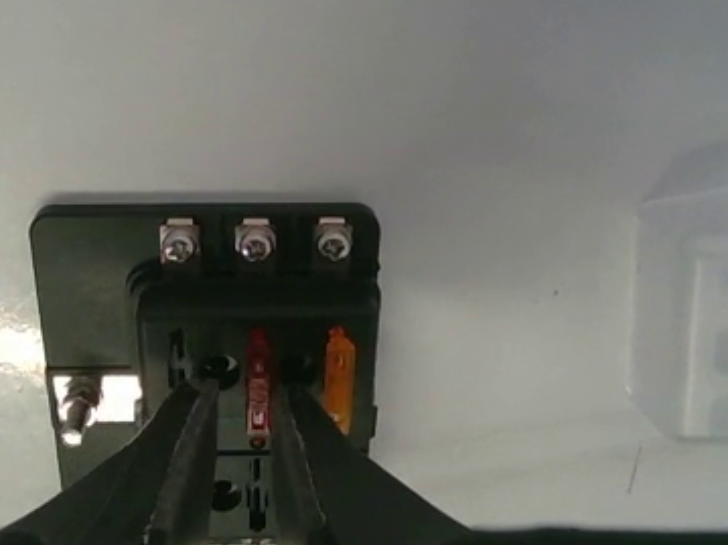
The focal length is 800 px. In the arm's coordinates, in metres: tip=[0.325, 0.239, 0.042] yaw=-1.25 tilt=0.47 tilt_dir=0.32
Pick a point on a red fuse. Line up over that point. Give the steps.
Red fuse: at (258, 343)
Spot straight below the gripper: (228, 377)
Offset right in the picture ≈ 0.006 m
Offset up in the picture ≈ 0.009 m
Picture right, in the arm's axes = (cos(yaw), sin(yaw)) = (cos(-1.25), sin(-1.25)) = (0.315, -0.949)
Picture up, in the arm's axes = (-sin(yaw), cos(yaw)) = (0.949, 0.315)
Move = offset right * picture right + offset up * picture up = 0.006 * (0.315, -0.949) + 0.009 * (0.949, 0.315) = (0.010, -0.003) m
Goal = tip + move = (0.325, 0.239) + (0.010, -0.003) = (0.335, 0.236) m
Distance to move = sqrt(0.010^2 + (-0.003)^2) = 0.010 m
Lined up to begin with (within 0.02 m)? 0.010 < 0.02, so yes
